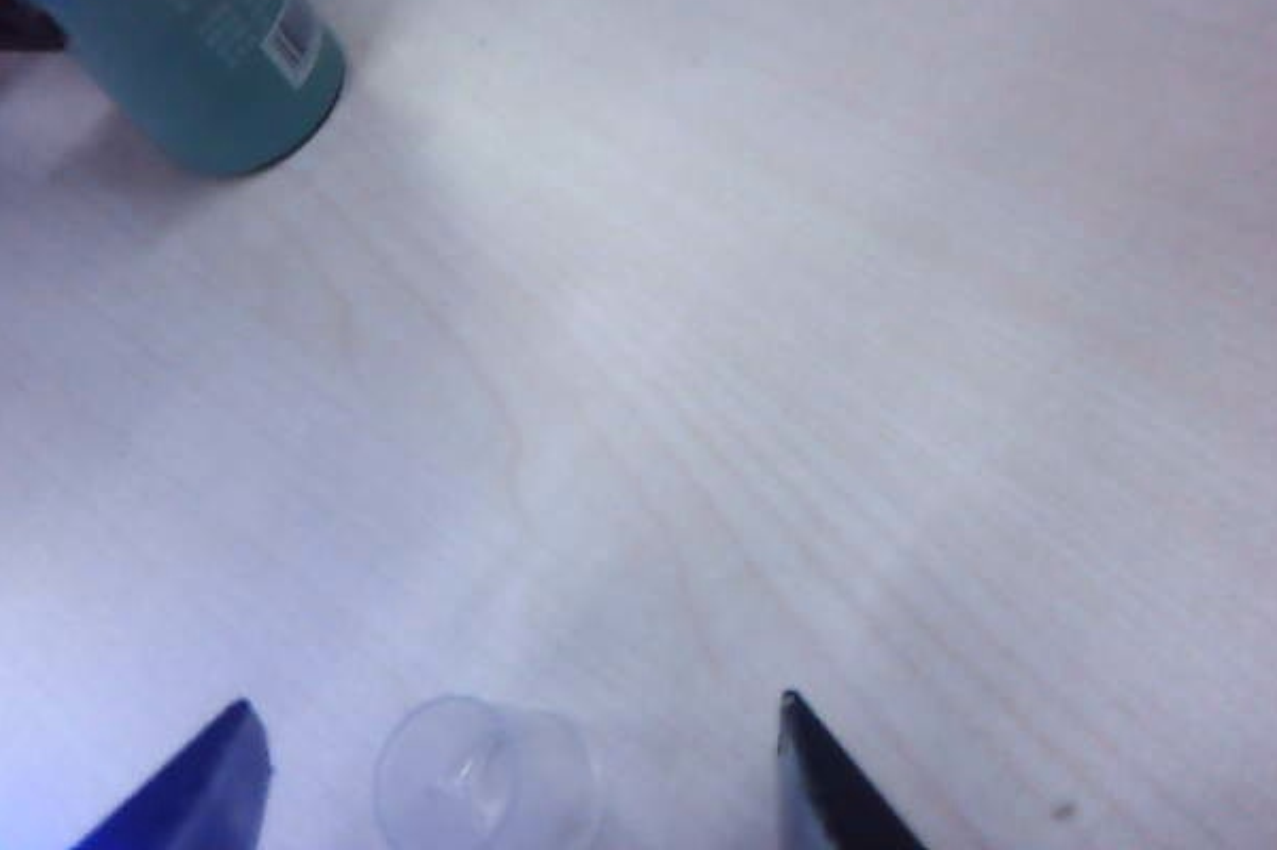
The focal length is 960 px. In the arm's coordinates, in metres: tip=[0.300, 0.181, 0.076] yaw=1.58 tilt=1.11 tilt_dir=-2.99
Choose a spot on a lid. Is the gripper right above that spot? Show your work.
Lid: pixel (483, 774)
Spot straight below the gripper: (652, 775)
Error right in the image ≈ -0.025 m
Error up in the image ≈ 0.000 m
Image right, in the arm's axes = (cos(yaw), sin(yaw)) = (cos(1.58), sin(1.58)) = (-0.009, 1.000)
Image up, in the arm's axes = (-sin(yaw), cos(yaw)) = (-1.000, -0.009)
Move = error right * image right + error up * image up = -0.025 * (-0.009, 1.000) + 0.000 * (-1.000, -0.009) = (0.000, -0.025) m
Target = tip + move = (0.300, 0.181) + (0.000, -0.025) = (0.300, 0.156) m
Distance to move = sqrt(0.000^2 + (-0.025)^2) = 0.025 m
Lined up (within 0.02 m)? 0.025 >= 0.02, so no
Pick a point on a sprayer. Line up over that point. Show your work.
Sprayer: pixel (185, 11)
Spot straight below the gripper: (652, 775)
Error right in the image ≈ -0.075 m
Error up in the image ≈ 0.123 m
Image right, in the arm's axes = (cos(yaw), sin(yaw)) = (cos(1.58), sin(1.58)) = (-0.009, 1.000)
Image up, in the arm's axes = (-sin(yaw), cos(yaw)) = (-1.000, -0.009)
Move = error right * image right + error up * image up = -0.075 * (-0.009, 1.000) + 0.123 * (-1.000, -0.009) = (-0.122, -0.076) m
Target = tip + move = (0.300, 0.181) + (-0.122, -0.076) = (0.178, 0.105) m
Distance to move = sqrt((-0.122)^2 + (-0.076)^2) = 0.144 m
Already lined up (within 0.02 m)? 0.144 >= 0.02, so no
